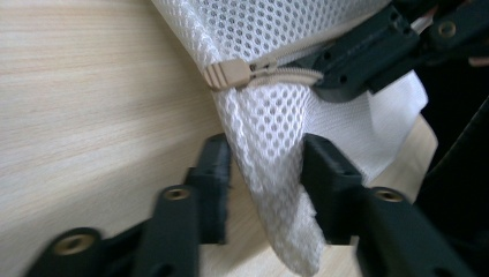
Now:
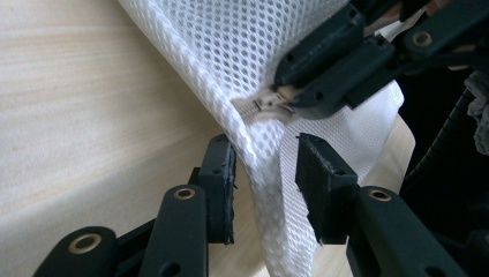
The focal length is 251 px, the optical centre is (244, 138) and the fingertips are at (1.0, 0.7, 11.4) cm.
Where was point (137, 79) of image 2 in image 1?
[154, 55]
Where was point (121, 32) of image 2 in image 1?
[140, 10]
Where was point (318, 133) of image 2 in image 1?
[340, 119]
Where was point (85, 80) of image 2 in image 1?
[104, 52]
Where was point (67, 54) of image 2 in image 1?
[87, 26]
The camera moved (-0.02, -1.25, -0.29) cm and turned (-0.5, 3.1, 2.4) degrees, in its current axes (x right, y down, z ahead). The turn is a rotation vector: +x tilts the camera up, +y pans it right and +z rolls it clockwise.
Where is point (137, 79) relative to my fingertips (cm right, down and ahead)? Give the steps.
Match in image 1: (154, 55)
Lens distortion: small
Without the rotation = (154, 55) rotated by (0.5, -3.1, -2.4) degrees = (135, 55)
Disparity in y = 55 - 79 = -24 px
Pixels from centre = 55 - 138 = -83 px
Depth = (focal length * move down - pixels from centre * move ahead) / disparity = (251 * (-1.25) - (-83) * (-0.29)) / (-24) = (-313.75 - 24.07) / (-24) = -337.82 / (-24) = 14.1 cm
Right of the camera = (x - centre x) * depth / focal length = (137 - 244) * 14.1 / 251 = -6.0 cm
Down from the camera = (y - centre y) * depth / focal length = (79 - 138) * 14.1 / 251 = -3.3 cm
Offset = (right, down, depth) - fingertips = (-6.0, -3.3, 14.1) - (1.0, 0.7, 11.4) = (-7.0, -4.0, 2.7) cm
If I closed now, would that point be between the fingertips? no
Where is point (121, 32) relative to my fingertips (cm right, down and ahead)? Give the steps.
Match in image 1: (140, 10)
Lens distortion: small
Without the rotation = (140, 10) rotated by (0.5, -3.1, -2.4) degrees = (118, 9)
Disparity in y = 9 - 32 = -23 px
Pixels from centre = 9 - 138 = -129 px
Depth = (focal length * move down - pixels from centre * move ahead) / disparity = (251 * (-1.25) - (-129) * (-0.29)) / (-23) = (-313.75 - 37.41) / (-23) = -351.16 / (-23) = 15.3 cm
Right of the camera = (x - centre x) * depth / focal length = (121 - 244) * 15.3 / 251 = -7.5 cm
Down from the camera = (y - centre y) * depth / focal length = (32 - 138) * 15.3 / 251 = -6.5 cm
Offset = (right, down, depth) - fingertips = (-7.5, -6.5, 15.3) - (1.0, 0.7, 11.4) = (-8.5, -7.2, 3.9) cm
If I closed now, would that point be between the fingertips? no
